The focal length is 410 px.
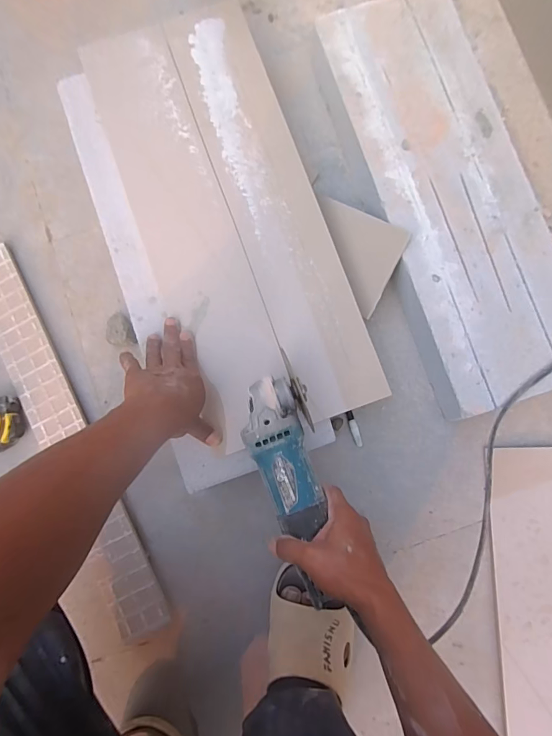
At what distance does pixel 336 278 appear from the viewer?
542mm

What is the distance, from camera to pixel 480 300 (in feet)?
1.724

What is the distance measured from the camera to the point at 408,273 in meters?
0.546

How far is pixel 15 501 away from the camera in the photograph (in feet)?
0.722

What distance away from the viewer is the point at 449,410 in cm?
56.5

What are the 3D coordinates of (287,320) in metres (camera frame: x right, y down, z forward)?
(0.017, -0.058, 0.537)

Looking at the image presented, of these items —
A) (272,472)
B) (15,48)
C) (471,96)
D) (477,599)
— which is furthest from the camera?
(15,48)

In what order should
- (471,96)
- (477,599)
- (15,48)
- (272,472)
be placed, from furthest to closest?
(15,48) → (471,96) → (477,599) → (272,472)

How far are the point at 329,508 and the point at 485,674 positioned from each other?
349 mm

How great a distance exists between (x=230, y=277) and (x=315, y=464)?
0.282 meters

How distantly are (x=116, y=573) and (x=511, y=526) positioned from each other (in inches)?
21.15

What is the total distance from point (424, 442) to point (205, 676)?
0.453 m

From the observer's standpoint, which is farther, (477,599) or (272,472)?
(477,599)

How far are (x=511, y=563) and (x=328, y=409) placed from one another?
0.323 meters

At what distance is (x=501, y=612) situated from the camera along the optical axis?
503mm

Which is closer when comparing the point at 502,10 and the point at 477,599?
the point at 477,599

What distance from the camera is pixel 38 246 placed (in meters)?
0.659

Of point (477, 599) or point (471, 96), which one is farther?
point (471, 96)

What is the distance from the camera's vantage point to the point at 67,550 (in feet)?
0.802

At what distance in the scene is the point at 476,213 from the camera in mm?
552

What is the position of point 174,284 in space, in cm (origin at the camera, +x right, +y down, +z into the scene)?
(-12.9, -10.5, 55.6)

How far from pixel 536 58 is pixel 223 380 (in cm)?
68.4

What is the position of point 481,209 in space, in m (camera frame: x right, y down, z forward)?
(0.274, -0.208, 0.552)
